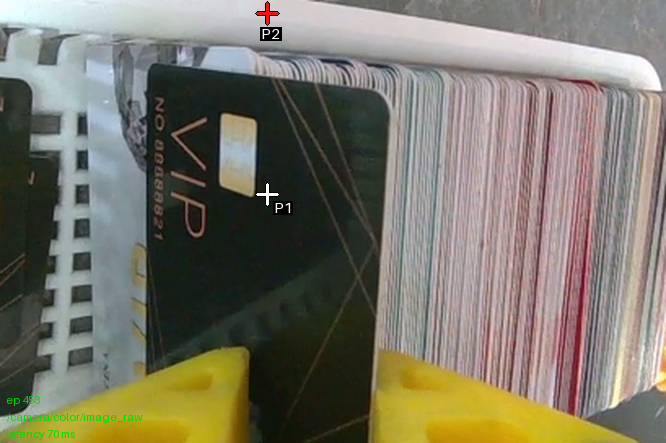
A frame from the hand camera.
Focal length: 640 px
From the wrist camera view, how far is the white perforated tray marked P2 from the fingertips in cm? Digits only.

5.9

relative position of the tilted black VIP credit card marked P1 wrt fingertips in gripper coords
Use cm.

left: 0.6 / up: 2.7 / forward: 0.7

